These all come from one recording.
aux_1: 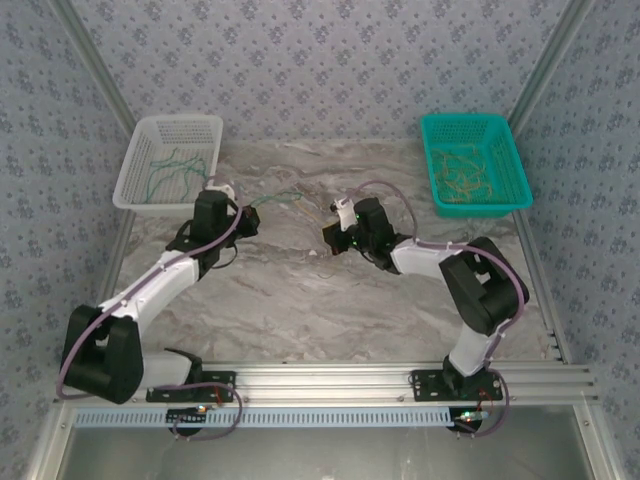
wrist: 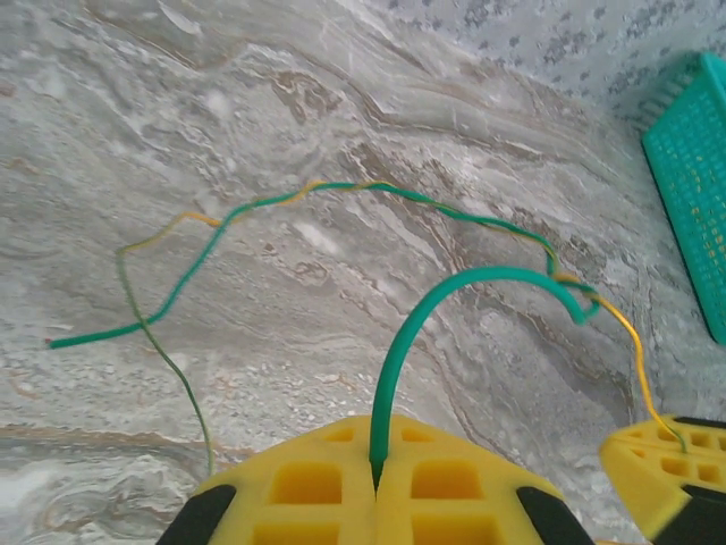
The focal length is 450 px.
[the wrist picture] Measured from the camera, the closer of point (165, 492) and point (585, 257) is point (165, 492).
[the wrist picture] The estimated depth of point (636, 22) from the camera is 0.47 metres.
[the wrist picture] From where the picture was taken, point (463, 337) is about 0.32 metres away.
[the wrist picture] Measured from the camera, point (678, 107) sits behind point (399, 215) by 0.18 metres.
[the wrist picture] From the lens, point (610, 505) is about 0.32 metres away.
